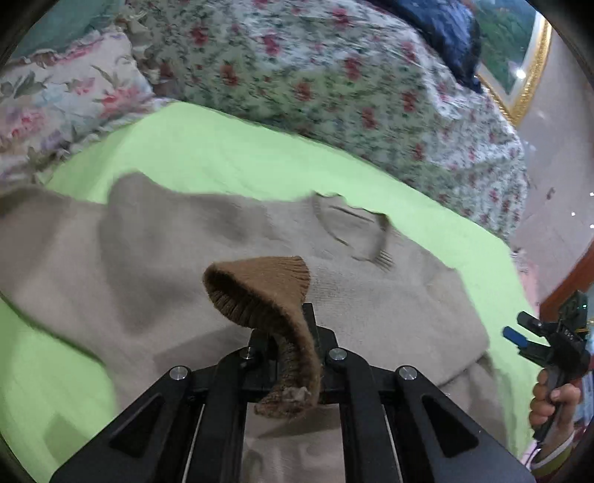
Relative to the camera, the spot at (347, 75) sits at a depth of 32.1 centimeters.
Comparing the spot at (369, 204) with the spot at (340, 283), the object at greater depth is the spot at (369, 204).
Comparing the spot at (422, 356) and the spot at (214, 397), the more distant object is the spot at (422, 356).
Measured in 3D, the distance from the spot at (369, 204) to the spot at (340, 283) is 18.9 centimeters.
Checking the spot at (385, 178) against the spot at (219, 186), the farther from the camera turns out to be the spot at (385, 178).
